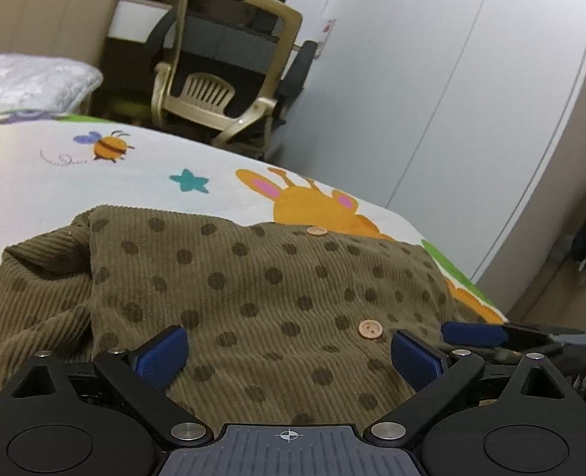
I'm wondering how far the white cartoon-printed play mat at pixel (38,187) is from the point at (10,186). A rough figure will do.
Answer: The real-world distance between the point at (10,186) and the white cartoon-printed play mat at pixel (38,187) is approximately 3 cm.
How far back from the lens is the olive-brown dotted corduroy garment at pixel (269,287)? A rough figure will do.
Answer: From the lens, the olive-brown dotted corduroy garment at pixel (269,287) is about 17 cm away.
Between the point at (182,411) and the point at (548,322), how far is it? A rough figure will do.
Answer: The segment joining the point at (548,322) and the point at (182,411) has a length of 135 cm.
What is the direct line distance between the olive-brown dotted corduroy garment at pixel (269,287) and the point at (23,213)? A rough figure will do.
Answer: Measured in 3D, the distance from the olive-brown dotted corduroy garment at pixel (269,287) to the point at (23,213) is 19 cm.
